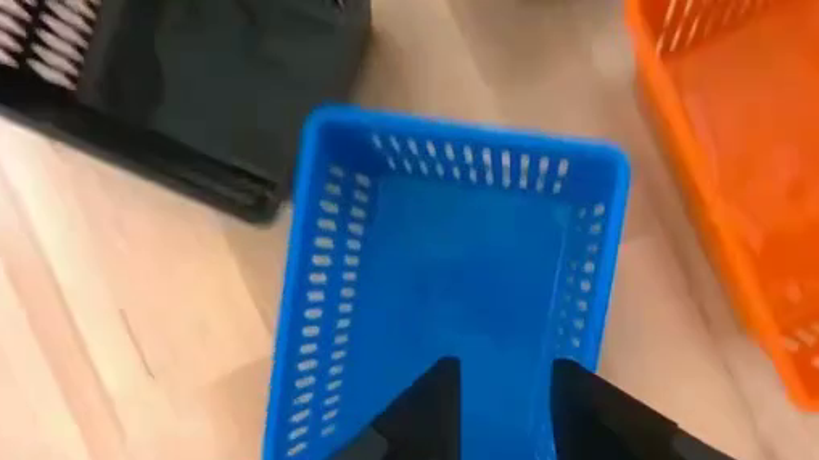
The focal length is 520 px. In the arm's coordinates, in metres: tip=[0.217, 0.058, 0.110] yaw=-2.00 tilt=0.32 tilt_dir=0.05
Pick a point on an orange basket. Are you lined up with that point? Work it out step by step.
Orange basket: pixel (811, 94)
Going straight down, the gripper lands at: (529, 311)
Offset right in the picture ≈ 0.115 m
Offset up in the picture ≈ 0.091 m
Picture right, in the arm's axes = (cos(yaw), sin(yaw)) = (cos(-2.00), sin(-2.00)) = (-0.416, -0.909)
Picture up, in the arm's axes = (-sin(yaw), cos(yaw)) = (0.909, -0.416)
Move = offset right · picture right + offset up · picture up = 0.115 · (-0.416, -0.909) + 0.091 · (0.909, -0.416) = (0.035, -0.142) m
Goal = tip + move = (0.217, 0.058) + (0.035, -0.142) = (0.252, -0.084) m
Distance to move = √(0.035² + (-0.142)²) = 0.146 m
Lined up (within 0.02 m)? 0.146 ≥ 0.02, so no
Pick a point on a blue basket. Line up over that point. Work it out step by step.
Blue basket: pixel (457, 222)
Going straight down, the gripper lands at: (529, 311)
Offset right in the picture ≈ -0.032 m
Offset up in the picture ≈ 0.038 m
Picture right, in the arm's axes = (cos(yaw), sin(yaw)) = (cos(-2.00), sin(-2.00)) = (-0.416, -0.909)
Picture up, in the arm's axes = (-sin(yaw), cos(yaw)) = (0.909, -0.416)
Move = offset right · picture right + offset up · picture up = -0.032 · (-0.416, -0.909) + 0.038 · (0.909, -0.416) = (0.048, 0.013) m
Goal = tip + move = (0.217, 0.058) + (0.048, 0.013) = (0.265, 0.071) m
Distance to move = √(0.048² + 0.013²) = 0.050 m
Already lined up (within 0.02 m)? 0.050 ≥ 0.02, so no
